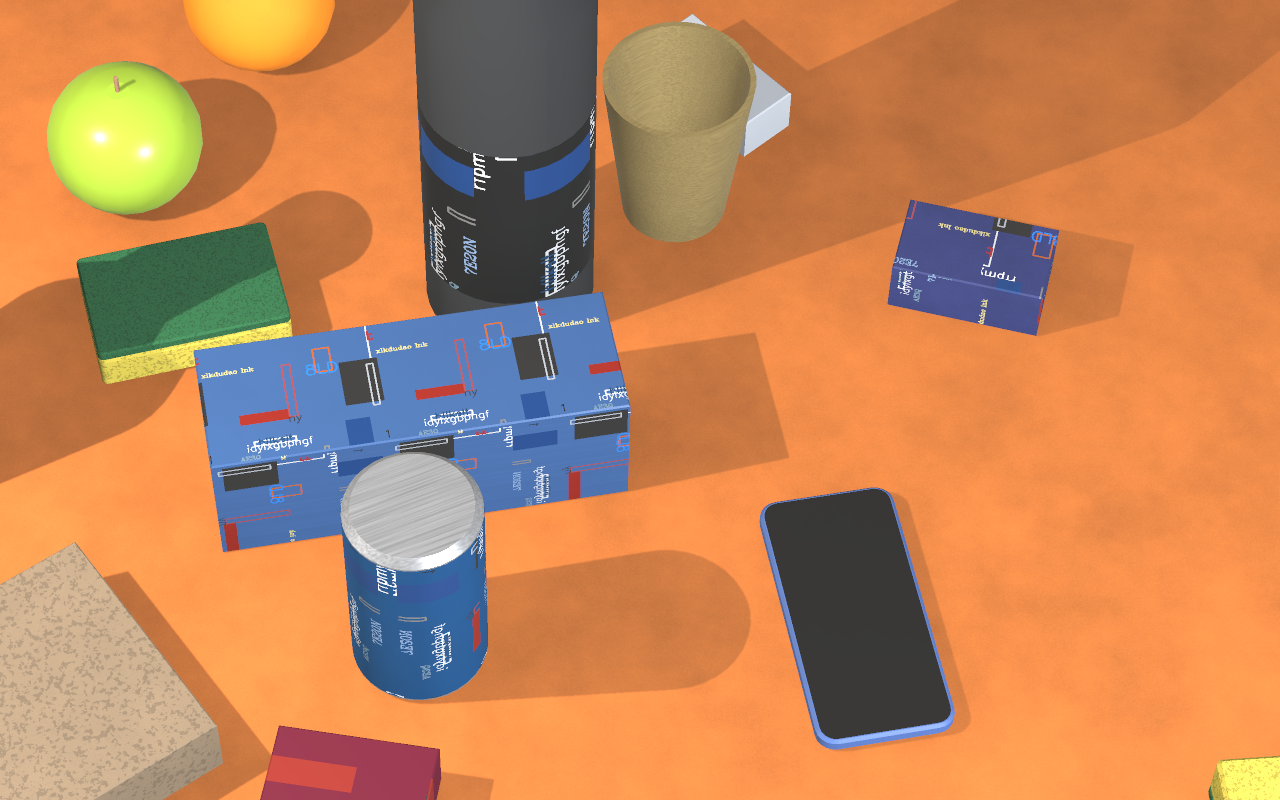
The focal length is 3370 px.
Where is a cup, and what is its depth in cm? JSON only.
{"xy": [677, 98], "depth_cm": 179.2}
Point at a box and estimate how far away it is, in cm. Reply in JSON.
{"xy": [972, 267], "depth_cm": 175.1}
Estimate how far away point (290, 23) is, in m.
1.81
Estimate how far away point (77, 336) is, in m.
1.75
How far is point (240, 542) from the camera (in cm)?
167.1
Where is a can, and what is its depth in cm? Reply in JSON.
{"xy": [416, 574], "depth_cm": 153.4}
